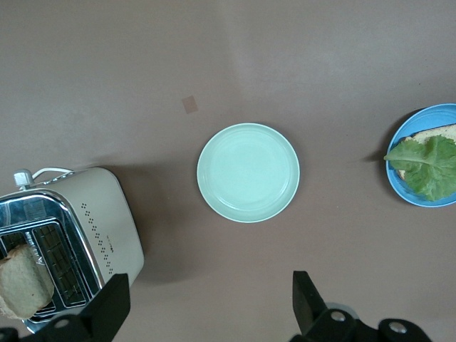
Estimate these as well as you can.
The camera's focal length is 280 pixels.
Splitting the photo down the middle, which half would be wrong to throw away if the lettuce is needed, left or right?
right
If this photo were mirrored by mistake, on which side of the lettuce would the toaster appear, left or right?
right
